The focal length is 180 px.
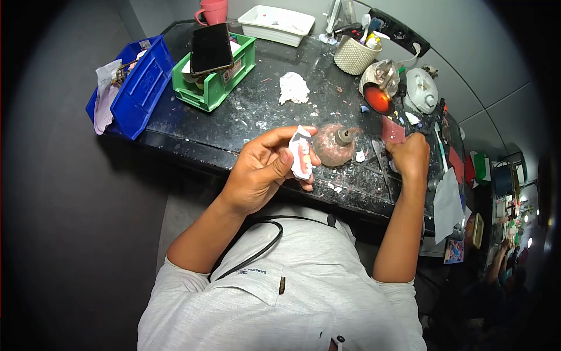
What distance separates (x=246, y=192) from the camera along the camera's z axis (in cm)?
21.9

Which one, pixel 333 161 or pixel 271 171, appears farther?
pixel 333 161

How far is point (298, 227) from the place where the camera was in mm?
328

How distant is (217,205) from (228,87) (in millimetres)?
247

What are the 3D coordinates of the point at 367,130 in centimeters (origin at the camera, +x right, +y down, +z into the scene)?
(20.3, -12.3, 35.6)

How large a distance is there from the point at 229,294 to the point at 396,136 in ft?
1.55

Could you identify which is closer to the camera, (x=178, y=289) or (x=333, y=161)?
(x=178, y=289)

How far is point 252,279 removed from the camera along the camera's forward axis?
21.0cm

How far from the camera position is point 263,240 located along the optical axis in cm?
32.2

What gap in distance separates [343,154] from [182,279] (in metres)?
0.35

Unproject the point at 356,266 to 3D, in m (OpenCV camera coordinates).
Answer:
(0.150, 0.155, 0.294)

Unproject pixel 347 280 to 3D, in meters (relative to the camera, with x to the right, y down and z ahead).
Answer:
(0.121, 0.165, 0.263)

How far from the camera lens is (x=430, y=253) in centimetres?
50.2

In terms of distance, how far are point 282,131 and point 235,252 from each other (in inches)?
9.84

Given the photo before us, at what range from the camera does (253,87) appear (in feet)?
1.13

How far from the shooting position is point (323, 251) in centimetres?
29.5

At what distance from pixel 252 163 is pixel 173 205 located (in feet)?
3.20

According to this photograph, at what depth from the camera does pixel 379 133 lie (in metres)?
0.36

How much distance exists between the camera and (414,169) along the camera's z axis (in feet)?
0.79

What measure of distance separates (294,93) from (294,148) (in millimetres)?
191
